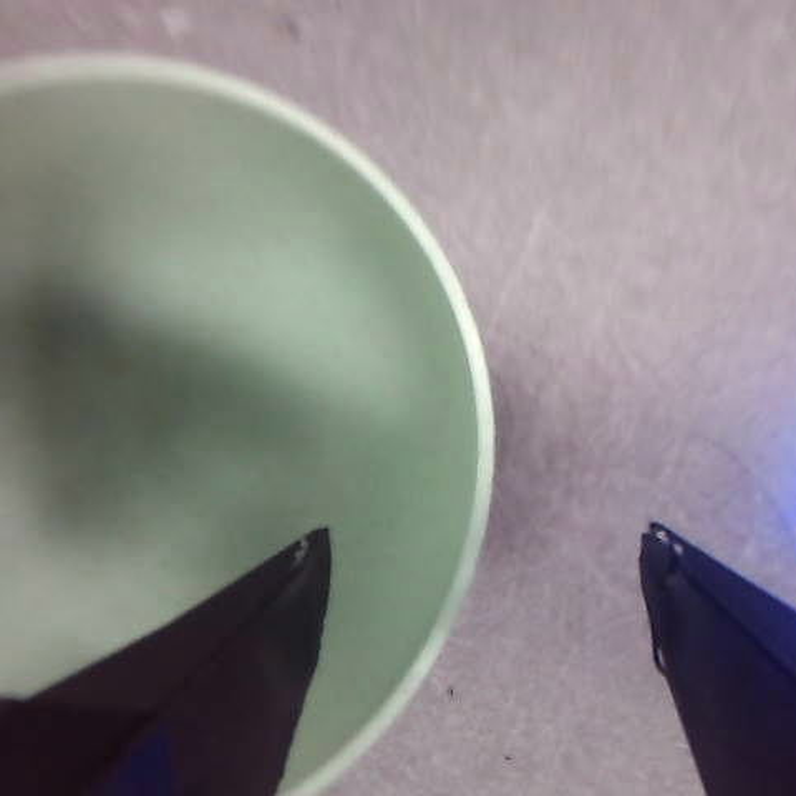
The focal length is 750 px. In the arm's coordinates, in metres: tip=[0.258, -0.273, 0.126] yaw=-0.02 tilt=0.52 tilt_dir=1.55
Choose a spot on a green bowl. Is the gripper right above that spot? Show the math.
Green bowl: pixel (165, 277)
Spot straight below the gripper: (489, 538)
Error right in the picture ≈ -0.085 m
Error up in the picture ≈ 0.070 m
Picture right, in the arm's axes = (cos(yaw), sin(yaw)) = (cos(-0.02), sin(-0.02)) = (1.000, -0.020)
Picture up, in the arm's axes = (-sin(yaw), cos(yaw)) = (0.020, 1.000)
Move = error right × picture right + error up × picture up = -0.085 × (1.000, -0.020) + 0.070 × (0.020, 1.000) = (-0.084, 0.072) m
New position = tip + move = (0.258, -0.273) + (-0.084, 0.072) = (0.174, -0.201) m
Distance to move = √((-0.084)² + 0.072²) = 0.111 m
Lined up (within 0.02 m)? 0.111 ≥ 0.02, so no
